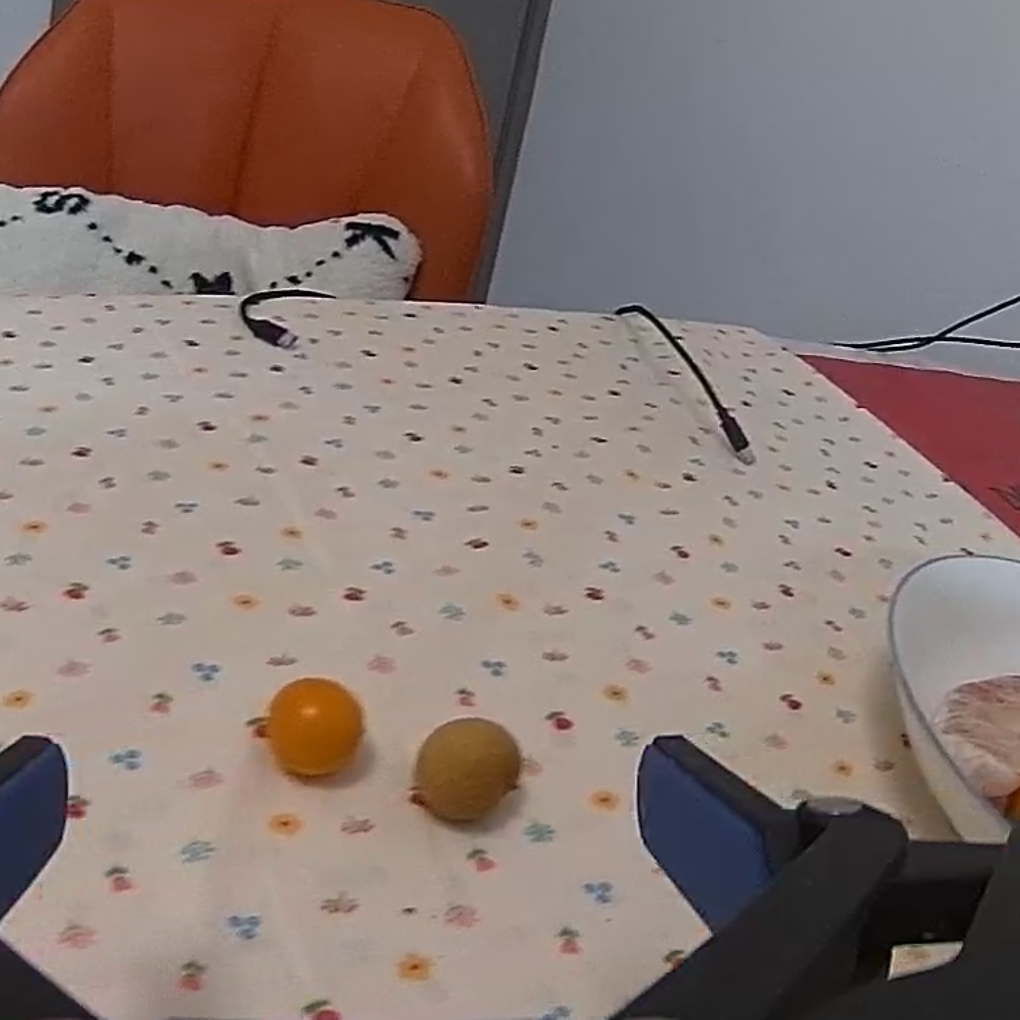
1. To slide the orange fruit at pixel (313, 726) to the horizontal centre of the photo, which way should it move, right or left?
right
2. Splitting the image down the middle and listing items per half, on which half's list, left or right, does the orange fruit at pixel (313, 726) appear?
left
